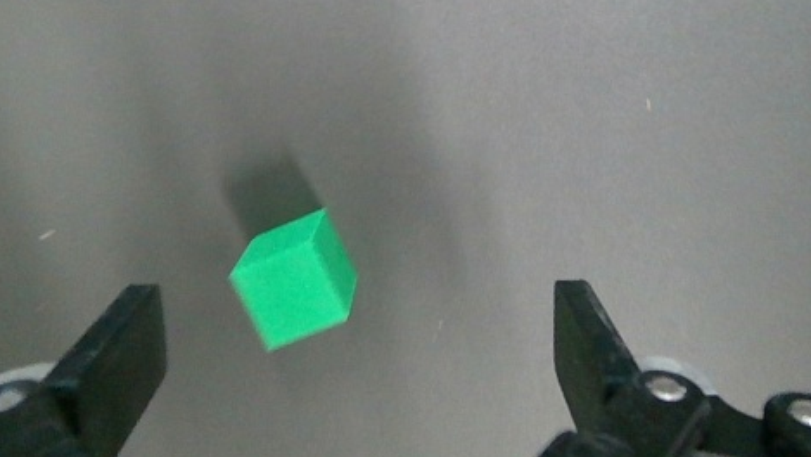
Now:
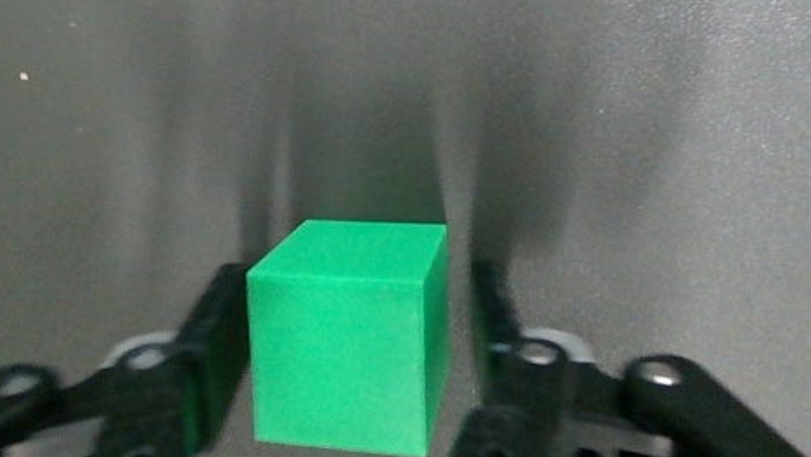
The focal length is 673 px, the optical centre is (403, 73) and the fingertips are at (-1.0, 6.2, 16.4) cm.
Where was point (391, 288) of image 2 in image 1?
[298, 250]
